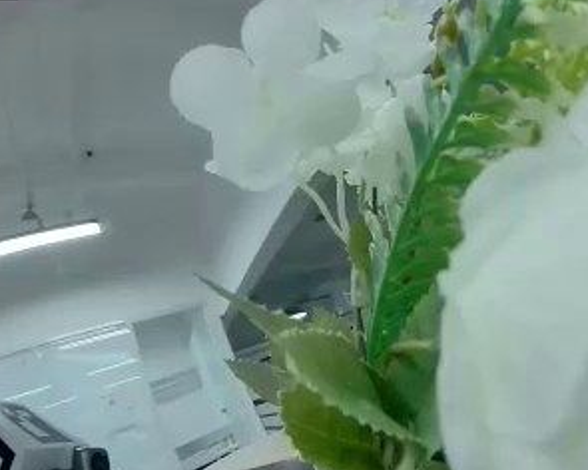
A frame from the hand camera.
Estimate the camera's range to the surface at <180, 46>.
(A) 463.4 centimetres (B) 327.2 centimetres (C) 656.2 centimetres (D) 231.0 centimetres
(D)
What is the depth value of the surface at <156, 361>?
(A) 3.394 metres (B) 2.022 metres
(A)
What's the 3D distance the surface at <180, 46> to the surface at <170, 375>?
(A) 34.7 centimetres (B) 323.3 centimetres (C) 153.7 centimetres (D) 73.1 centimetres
(B)
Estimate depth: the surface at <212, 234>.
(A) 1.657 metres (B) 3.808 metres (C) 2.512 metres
(B)
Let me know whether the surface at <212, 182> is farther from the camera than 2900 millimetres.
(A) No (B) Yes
(B)
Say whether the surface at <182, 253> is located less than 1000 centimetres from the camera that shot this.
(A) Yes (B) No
(A)
